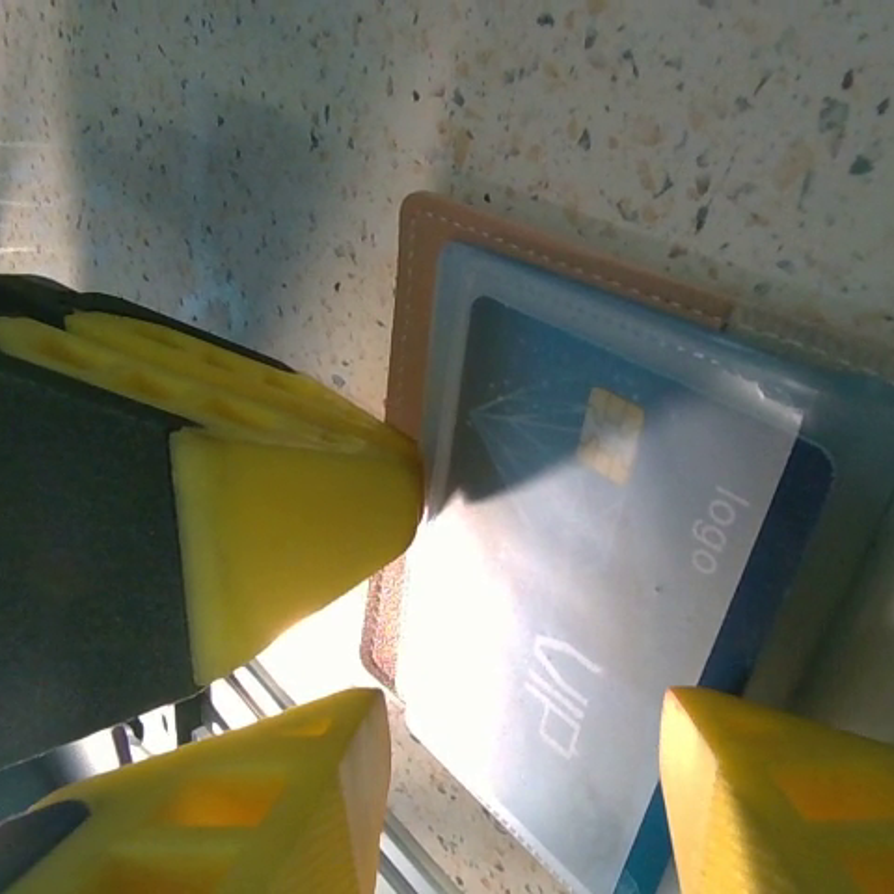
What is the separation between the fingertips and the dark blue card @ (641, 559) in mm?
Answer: About 26mm
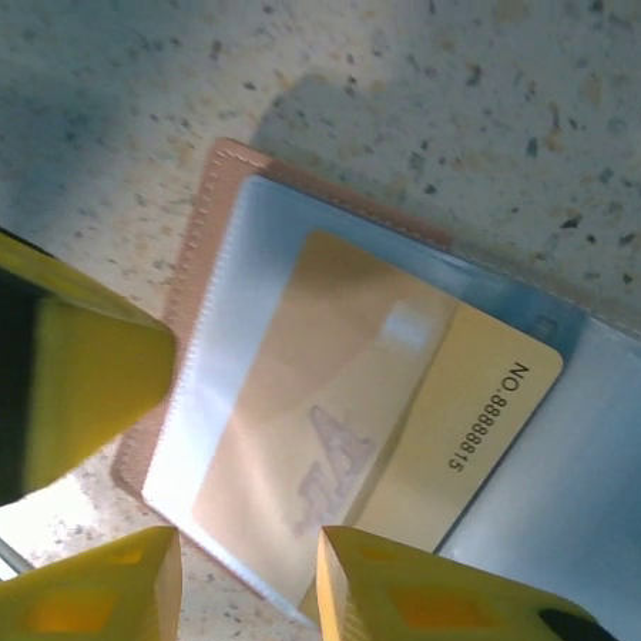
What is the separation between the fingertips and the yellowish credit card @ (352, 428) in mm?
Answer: About 38mm
